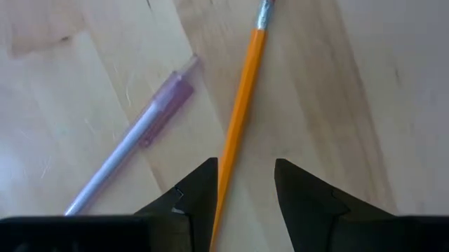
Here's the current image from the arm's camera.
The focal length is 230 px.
Which direction, left or right as seen in the image, should the purple pen at (175,91) be nudged to get it closer to the orange pencil at (253,59)?
[a] right
[b] left
a
Which would be the incorrect pick if the instruction was 'take the one on the left in this view', the orange pencil at (253,59) or the purple pen at (175,91)?
[a] the orange pencil
[b] the purple pen
a
